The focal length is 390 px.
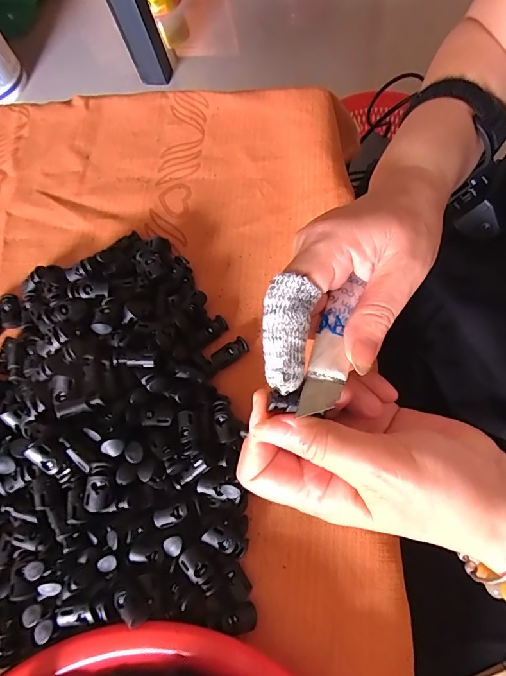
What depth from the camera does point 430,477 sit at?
0.493ft

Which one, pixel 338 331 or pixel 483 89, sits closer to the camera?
pixel 338 331

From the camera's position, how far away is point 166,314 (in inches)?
11.69

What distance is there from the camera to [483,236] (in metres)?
0.283

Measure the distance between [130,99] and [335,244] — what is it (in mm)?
351

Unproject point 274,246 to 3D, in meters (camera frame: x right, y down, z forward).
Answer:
(0.021, -0.076, 0.327)

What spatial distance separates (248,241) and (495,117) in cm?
20.0

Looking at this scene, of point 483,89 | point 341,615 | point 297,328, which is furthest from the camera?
point 483,89

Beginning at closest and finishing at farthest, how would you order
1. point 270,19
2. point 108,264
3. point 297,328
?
point 297,328 < point 108,264 < point 270,19

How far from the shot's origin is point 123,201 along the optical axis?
0.375 metres

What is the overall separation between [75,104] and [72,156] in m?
0.068

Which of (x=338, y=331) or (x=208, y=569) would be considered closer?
(x=338, y=331)

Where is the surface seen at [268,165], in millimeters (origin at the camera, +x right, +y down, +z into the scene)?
(18, -159, 364)

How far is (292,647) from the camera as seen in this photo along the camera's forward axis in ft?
0.718

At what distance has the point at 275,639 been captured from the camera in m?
0.221

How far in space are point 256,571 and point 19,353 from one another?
0.217 m

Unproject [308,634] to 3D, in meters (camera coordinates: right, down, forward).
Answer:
(0.034, 0.166, 0.220)

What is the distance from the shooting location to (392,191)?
201mm

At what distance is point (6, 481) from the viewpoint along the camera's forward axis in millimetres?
272

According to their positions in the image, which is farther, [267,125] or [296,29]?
[296,29]

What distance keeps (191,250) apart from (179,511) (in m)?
0.201

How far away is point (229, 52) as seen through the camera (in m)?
1.489

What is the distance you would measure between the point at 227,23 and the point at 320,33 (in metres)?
0.447
